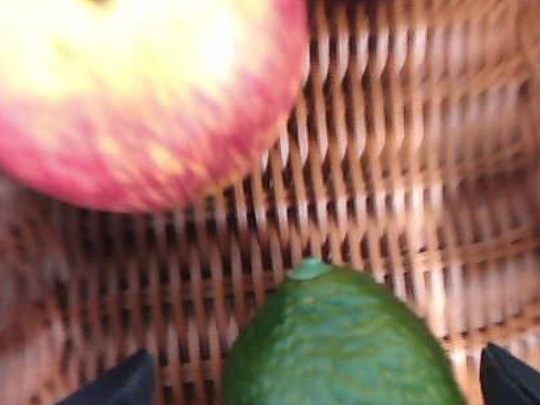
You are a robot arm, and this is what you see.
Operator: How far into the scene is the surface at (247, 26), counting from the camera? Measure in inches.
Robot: Estimated at 4.1 in.
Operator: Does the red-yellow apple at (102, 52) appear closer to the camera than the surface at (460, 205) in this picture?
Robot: yes
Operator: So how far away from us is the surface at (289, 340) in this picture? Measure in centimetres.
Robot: The surface at (289, 340) sits about 11.7 cm away.
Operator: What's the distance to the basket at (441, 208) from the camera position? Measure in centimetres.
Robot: 16.1 cm from the camera.
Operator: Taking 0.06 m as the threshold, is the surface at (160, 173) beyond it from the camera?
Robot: yes
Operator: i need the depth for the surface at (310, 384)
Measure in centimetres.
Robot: Its depth is about 11.0 cm.
